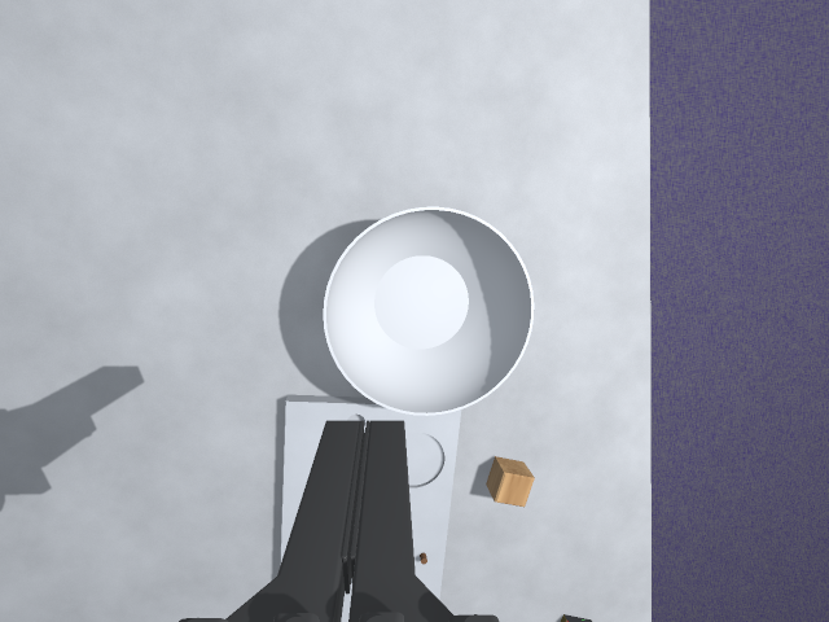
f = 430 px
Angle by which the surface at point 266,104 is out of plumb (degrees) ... 90
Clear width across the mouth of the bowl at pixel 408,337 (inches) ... 5
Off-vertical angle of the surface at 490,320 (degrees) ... 45
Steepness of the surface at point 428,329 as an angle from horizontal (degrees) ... 0
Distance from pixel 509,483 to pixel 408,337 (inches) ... 6
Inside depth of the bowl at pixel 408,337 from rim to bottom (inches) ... 2
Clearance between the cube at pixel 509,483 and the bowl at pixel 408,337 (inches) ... 3
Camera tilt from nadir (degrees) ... 13
